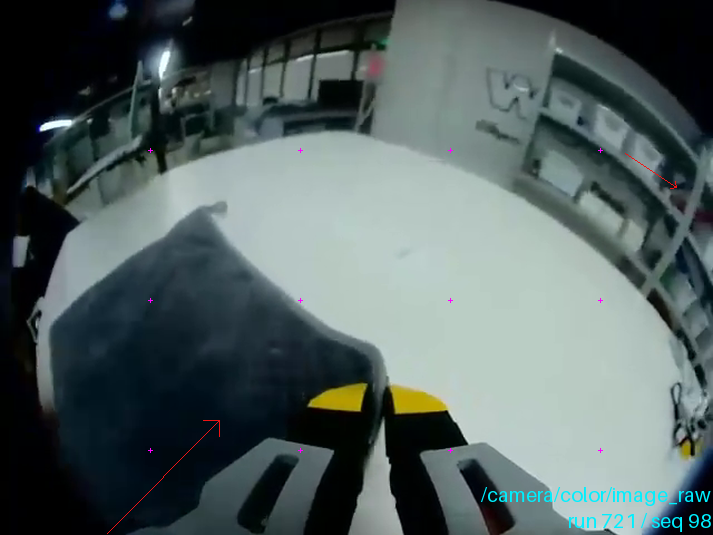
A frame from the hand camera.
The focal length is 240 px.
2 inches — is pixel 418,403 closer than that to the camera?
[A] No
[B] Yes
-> [A]
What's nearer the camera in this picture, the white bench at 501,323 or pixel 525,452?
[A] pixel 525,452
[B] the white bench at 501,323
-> [A]
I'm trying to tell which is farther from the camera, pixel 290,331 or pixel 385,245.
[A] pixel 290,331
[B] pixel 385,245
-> [B]
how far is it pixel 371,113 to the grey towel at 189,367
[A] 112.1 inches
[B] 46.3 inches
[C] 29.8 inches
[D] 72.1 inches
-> [A]
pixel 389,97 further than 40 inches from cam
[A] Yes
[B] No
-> [A]
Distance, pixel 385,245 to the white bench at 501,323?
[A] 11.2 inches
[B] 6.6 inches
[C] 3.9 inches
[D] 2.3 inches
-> [B]
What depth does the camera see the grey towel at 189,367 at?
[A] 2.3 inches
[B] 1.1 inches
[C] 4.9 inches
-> [C]
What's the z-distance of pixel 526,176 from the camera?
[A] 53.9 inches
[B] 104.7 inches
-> [A]
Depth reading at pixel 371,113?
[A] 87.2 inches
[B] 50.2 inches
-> [A]
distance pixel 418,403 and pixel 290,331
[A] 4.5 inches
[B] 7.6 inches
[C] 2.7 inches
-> [A]
